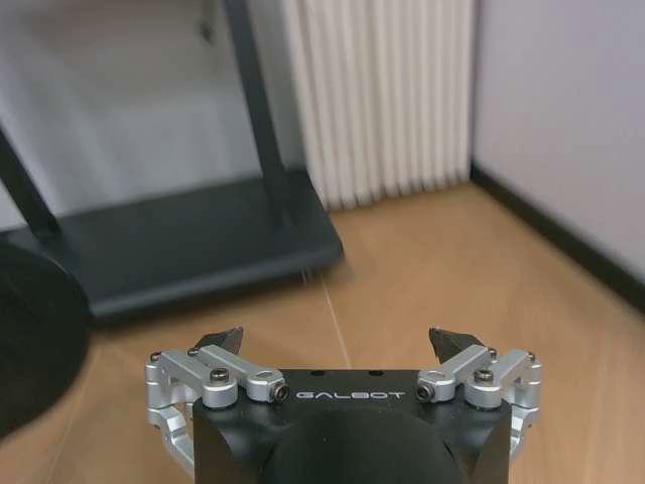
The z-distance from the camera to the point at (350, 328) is 58.3 cm.
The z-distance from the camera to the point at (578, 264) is 62.6 cm.
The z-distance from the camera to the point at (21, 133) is 84.1 cm.
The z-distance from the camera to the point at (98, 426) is 51.2 cm.
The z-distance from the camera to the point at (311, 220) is 69.6 cm.
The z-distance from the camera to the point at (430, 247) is 71.1 cm.
